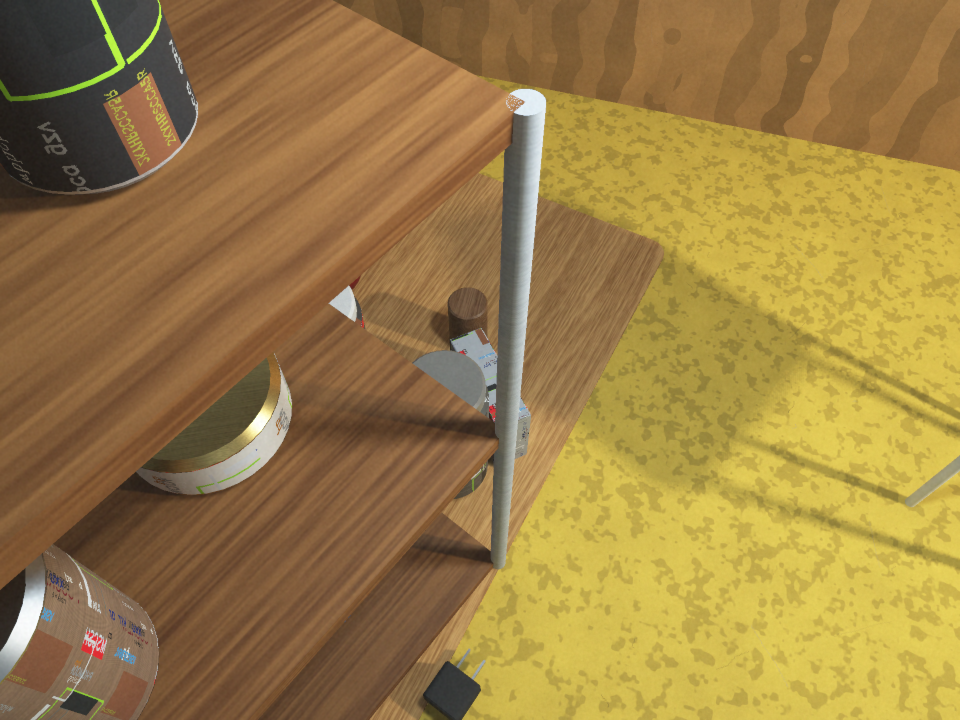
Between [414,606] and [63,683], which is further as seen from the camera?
[414,606]

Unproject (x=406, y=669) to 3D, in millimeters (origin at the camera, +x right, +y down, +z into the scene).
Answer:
(-50, 213, 522)

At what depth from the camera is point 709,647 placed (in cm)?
54.2

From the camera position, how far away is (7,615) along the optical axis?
0.23m

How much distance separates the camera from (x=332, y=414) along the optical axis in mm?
396

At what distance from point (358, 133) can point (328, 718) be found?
16.82 inches

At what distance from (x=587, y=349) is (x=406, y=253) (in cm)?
20.0

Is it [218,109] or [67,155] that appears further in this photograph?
[218,109]

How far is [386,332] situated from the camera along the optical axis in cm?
68.6

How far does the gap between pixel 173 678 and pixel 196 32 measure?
0.26 meters

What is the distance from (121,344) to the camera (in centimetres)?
17.3

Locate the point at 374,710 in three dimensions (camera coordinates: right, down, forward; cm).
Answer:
(-7.1, 23.6, 51.2)

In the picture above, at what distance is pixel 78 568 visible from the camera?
0.28 meters

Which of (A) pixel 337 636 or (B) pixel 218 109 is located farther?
(A) pixel 337 636

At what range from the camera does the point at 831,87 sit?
0.76m

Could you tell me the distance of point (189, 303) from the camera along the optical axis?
179 mm

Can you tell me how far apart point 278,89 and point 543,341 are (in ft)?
1.57
